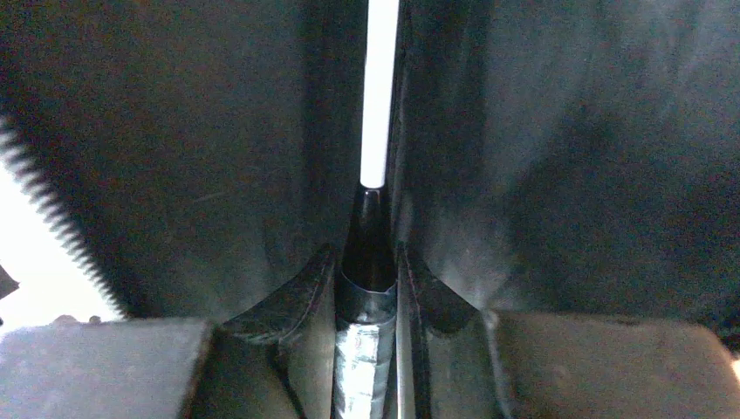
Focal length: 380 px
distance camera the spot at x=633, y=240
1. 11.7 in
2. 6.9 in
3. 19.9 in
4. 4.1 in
4. 4.1 in
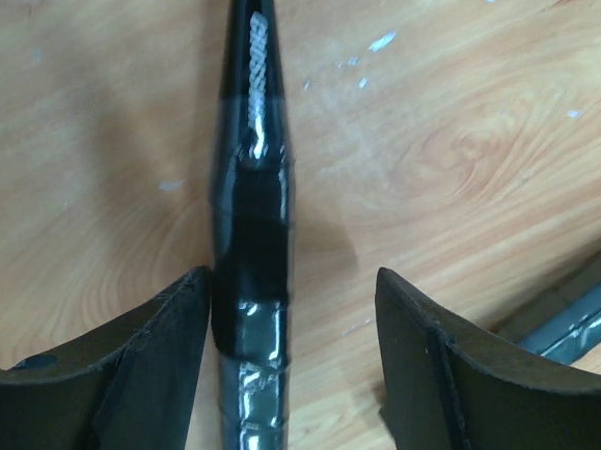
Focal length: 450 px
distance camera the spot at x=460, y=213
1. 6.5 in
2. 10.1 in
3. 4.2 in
1. 6.5 in
